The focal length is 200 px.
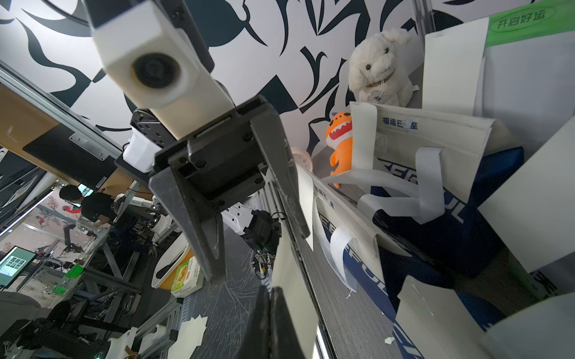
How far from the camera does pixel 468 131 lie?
0.197m

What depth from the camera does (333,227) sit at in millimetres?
291

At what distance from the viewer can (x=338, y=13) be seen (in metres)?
0.617

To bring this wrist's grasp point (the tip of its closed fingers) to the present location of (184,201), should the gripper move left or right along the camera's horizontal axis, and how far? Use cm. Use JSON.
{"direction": "left", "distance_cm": 6.1}

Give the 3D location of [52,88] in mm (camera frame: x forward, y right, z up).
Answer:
(564, -629, 243)

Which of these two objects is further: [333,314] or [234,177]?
[333,314]

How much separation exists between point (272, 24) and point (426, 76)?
46.3 centimetres

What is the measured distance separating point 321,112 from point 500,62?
53.5 cm

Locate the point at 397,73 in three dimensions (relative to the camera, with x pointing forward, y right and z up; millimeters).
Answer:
(566, 341, 283)

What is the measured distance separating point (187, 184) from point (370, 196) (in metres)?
0.212

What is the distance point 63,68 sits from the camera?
21.53 inches

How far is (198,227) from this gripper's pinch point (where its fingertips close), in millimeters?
65

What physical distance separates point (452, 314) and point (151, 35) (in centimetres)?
25.1

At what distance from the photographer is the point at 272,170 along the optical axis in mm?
130

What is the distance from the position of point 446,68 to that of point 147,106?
1.302 ft

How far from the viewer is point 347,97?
29.91 inches

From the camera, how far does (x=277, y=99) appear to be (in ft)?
2.328

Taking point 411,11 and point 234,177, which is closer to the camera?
point 234,177

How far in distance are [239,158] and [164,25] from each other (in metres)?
0.094

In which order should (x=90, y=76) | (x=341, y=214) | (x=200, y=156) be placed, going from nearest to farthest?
(x=200, y=156) < (x=341, y=214) < (x=90, y=76)

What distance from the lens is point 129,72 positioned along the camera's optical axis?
0.308 feet

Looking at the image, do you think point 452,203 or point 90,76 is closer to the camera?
point 452,203

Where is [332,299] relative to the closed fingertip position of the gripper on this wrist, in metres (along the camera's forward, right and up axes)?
(0.340, 0.119, -0.189)

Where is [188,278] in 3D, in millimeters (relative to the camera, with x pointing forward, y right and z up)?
(723, -318, -326)

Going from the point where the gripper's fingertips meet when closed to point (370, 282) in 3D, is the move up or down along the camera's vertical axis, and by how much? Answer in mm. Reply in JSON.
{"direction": "down", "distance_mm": 79}

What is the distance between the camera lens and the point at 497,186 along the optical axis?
0.224m

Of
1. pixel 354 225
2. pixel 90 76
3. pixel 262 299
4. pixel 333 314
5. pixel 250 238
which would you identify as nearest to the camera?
pixel 262 299
